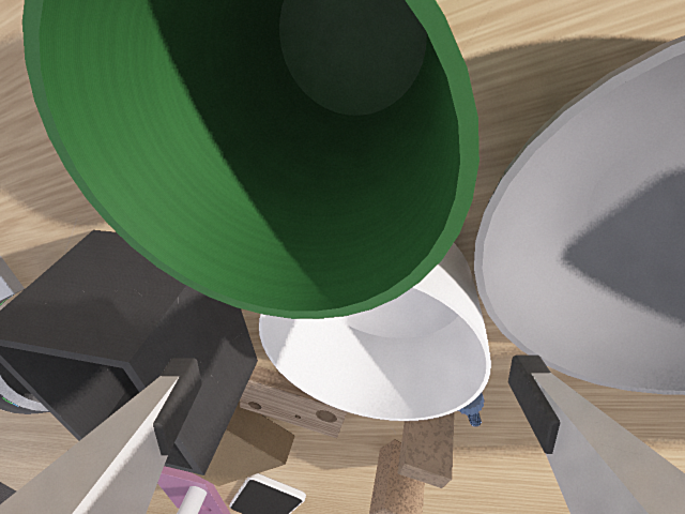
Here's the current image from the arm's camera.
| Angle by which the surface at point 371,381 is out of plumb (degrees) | 8° |
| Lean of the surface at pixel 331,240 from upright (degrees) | 7° |
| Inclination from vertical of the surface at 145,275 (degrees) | 0° |
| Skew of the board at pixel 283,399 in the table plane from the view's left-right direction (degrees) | 10° |
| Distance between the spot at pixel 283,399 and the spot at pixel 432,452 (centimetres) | 11.6 cm |
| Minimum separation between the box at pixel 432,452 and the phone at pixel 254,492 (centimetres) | 24.4 cm |
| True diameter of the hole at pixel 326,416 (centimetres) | 1.7 cm |
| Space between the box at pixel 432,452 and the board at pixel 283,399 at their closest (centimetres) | 4.2 cm |
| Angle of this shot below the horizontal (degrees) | 47° |
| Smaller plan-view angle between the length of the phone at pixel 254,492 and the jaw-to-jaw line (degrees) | 67° |
